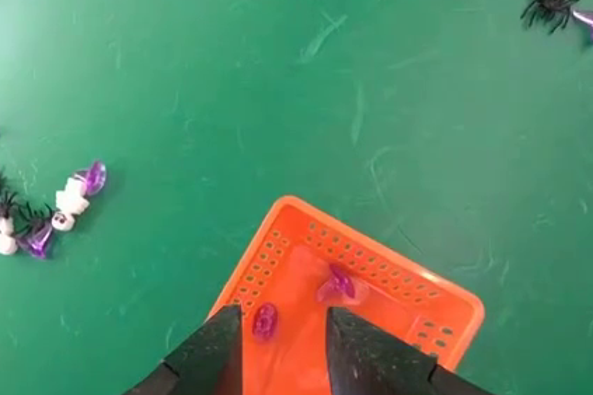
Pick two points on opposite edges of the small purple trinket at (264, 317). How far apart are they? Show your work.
Real size ≈ 2.3 cm
Endpoints: (264, 303), (264, 341)
Size in the image = 341 - 303 = 38 px
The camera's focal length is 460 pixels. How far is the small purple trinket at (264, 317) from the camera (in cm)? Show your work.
Depth = focal length * real size / size in the image = 460 * 2.3 / 38 = 27.8 cm
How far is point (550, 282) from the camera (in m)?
0.26
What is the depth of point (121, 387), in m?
0.29
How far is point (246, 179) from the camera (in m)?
0.29
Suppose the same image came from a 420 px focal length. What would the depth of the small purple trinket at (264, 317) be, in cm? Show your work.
Depth = focal length * real size / size in the image = 420 * 2.3 / 38 = 25.4 cm
